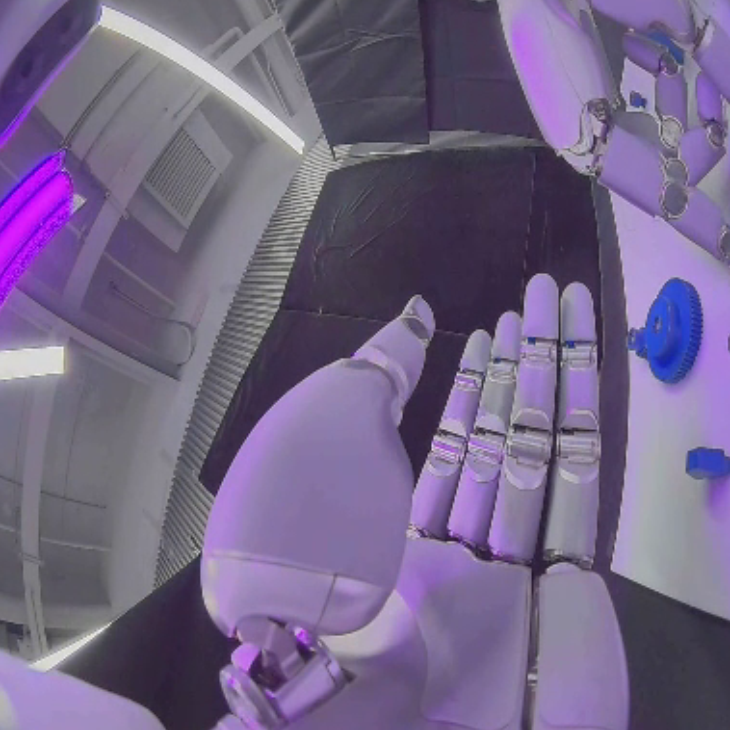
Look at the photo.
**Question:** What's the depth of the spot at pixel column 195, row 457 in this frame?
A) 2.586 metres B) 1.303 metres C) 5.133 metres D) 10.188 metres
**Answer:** B) 1.303 metres

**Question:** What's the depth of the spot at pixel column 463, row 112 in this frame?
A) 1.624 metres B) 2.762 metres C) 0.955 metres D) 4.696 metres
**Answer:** C) 0.955 metres

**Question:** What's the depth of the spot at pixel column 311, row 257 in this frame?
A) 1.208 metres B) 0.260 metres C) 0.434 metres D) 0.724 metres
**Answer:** A) 1.208 metres

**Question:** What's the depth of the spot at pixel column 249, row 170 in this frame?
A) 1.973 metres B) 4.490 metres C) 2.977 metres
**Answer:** A) 1.973 metres

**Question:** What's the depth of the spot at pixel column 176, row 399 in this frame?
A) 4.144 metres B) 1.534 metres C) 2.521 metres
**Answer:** B) 1.534 metres

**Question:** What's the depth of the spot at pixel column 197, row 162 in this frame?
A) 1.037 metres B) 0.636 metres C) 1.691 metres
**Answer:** C) 1.691 metres

